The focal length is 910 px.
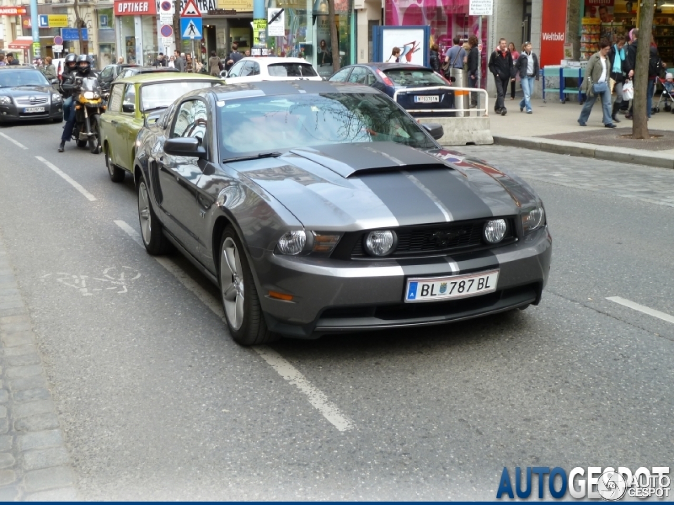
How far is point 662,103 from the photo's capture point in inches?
893

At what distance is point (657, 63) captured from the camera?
1878cm

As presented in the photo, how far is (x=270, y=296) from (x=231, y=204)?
73 cm

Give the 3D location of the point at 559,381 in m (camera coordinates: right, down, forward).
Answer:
(1.18, 0.68, 4.82)

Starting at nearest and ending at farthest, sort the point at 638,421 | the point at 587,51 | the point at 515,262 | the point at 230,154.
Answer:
the point at 638,421 < the point at 515,262 < the point at 230,154 < the point at 587,51

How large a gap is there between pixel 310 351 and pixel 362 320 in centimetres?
60

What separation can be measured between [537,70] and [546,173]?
1277 cm

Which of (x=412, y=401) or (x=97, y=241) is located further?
(x=97, y=241)

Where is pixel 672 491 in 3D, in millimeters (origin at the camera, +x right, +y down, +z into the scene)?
(1337, 955, 3639)

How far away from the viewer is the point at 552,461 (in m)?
3.90

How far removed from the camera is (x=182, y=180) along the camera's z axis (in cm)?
654

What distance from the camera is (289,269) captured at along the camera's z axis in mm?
4871

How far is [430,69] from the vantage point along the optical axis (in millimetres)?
19906

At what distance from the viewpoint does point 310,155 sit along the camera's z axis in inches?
232

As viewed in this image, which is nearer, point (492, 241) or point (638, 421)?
point (638, 421)

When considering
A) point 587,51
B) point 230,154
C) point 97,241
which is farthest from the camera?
point 587,51

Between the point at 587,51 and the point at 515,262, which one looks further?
the point at 587,51

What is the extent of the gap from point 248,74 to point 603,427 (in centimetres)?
1957

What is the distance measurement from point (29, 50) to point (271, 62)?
181ft

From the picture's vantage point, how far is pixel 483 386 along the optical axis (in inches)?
187

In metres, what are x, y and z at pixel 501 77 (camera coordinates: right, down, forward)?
(4.19, -4.48, 23.31)

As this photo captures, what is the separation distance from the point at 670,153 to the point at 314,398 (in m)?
11.3

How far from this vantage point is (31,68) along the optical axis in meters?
27.5
